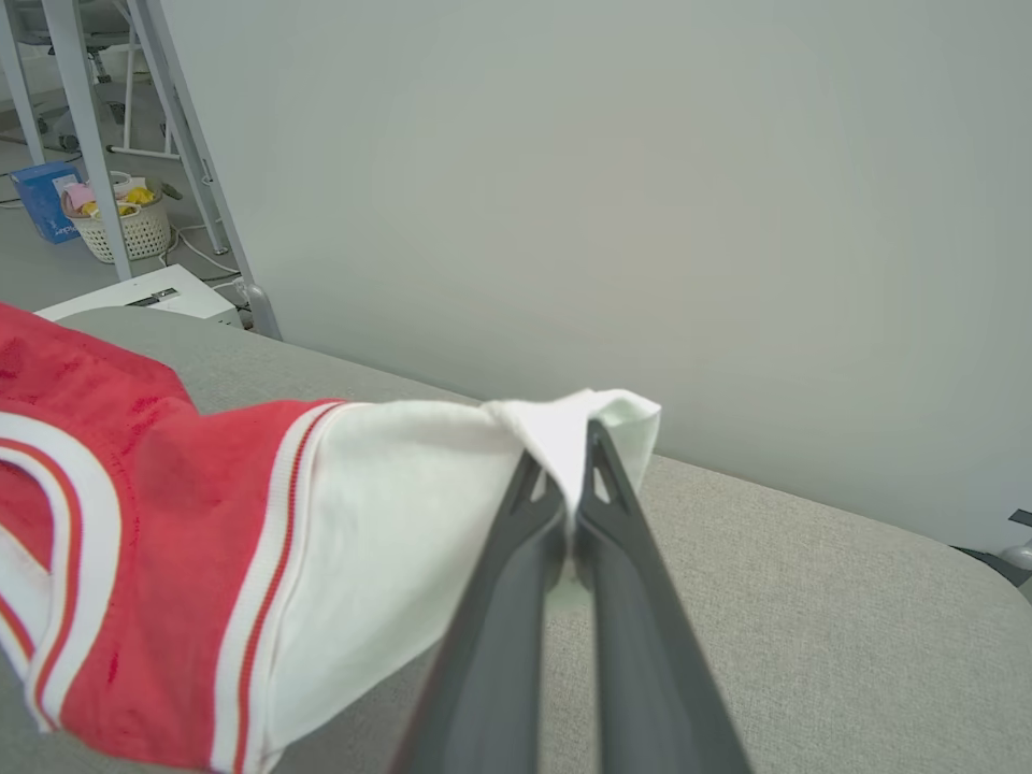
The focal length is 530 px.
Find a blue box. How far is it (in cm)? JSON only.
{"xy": [43, 201], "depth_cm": 148.8}
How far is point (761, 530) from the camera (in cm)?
45.0
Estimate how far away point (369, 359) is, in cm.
90.6
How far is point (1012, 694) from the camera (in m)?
0.359
